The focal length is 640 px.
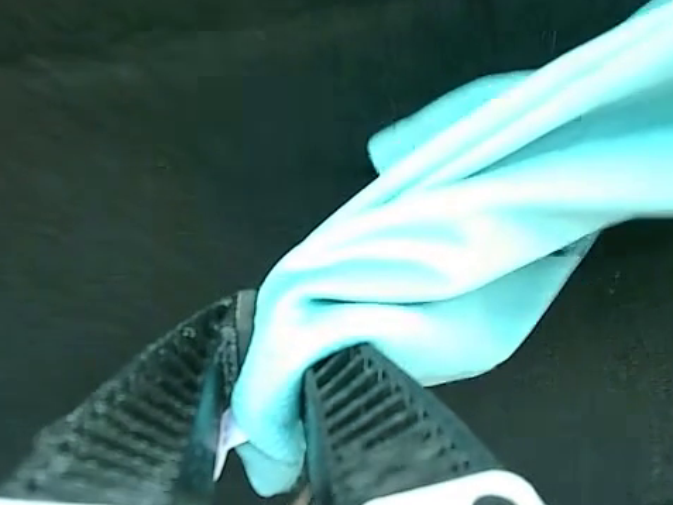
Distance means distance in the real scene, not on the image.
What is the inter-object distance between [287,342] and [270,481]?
0.130 ft

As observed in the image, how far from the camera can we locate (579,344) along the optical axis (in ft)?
0.867

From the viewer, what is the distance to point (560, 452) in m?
0.280

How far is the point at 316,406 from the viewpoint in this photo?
0.107 meters

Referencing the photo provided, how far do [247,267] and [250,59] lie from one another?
0.264 ft

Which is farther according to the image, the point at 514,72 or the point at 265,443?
the point at 514,72

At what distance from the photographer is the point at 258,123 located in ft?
0.777

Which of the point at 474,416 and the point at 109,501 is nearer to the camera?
the point at 109,501

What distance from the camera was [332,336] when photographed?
0.119 m

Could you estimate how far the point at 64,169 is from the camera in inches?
9.55

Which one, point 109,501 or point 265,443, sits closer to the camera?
point 109,501

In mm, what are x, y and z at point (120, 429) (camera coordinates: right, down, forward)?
(-31, 25, 92)

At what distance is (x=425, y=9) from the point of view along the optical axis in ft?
0.727

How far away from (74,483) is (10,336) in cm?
21.1

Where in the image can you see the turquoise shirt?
(517, 234)

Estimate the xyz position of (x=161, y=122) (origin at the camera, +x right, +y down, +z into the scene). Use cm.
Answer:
(-6.5, -4.9, 23.6)

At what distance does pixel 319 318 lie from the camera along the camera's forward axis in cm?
12.2

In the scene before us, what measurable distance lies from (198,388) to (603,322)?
0.202 m
